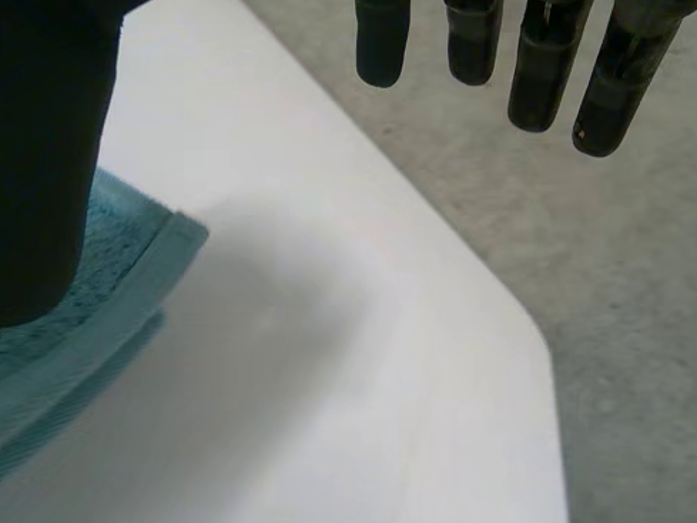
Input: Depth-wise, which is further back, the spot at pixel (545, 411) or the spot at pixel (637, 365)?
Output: the spot at pixel (637, 365)
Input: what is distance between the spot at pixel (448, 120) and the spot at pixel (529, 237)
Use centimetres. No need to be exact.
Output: about 13 centimeters
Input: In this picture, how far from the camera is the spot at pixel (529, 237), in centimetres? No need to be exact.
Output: about 53 centimeters
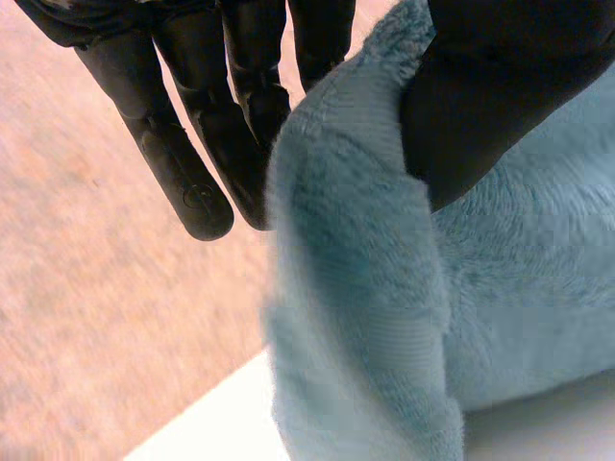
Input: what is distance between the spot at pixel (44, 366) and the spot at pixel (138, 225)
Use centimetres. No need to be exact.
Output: about 24 centimeters
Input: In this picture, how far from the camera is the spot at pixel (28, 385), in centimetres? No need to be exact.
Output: about 54 centimeters
